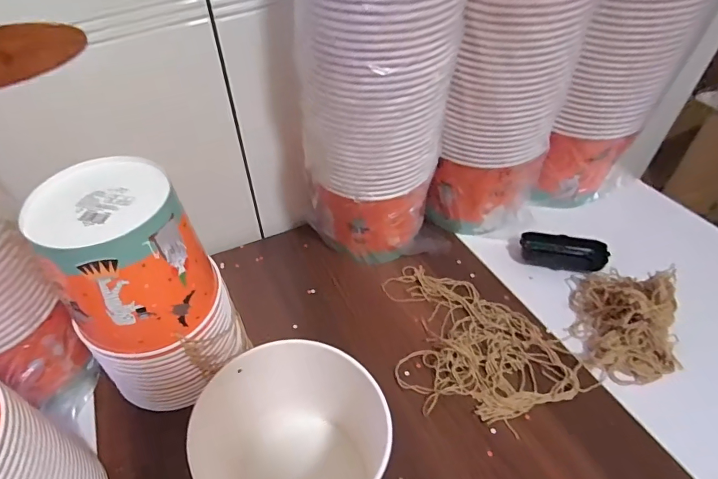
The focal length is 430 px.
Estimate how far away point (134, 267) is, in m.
0.403
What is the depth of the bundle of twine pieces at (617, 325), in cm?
52.1
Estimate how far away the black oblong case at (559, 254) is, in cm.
62.8
